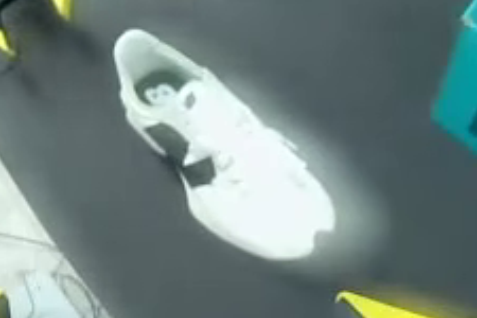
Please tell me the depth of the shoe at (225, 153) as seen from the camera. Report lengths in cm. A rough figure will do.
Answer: It's about 41 cm away.
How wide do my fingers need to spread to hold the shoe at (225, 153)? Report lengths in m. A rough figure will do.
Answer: That'd be about 0.10 m.
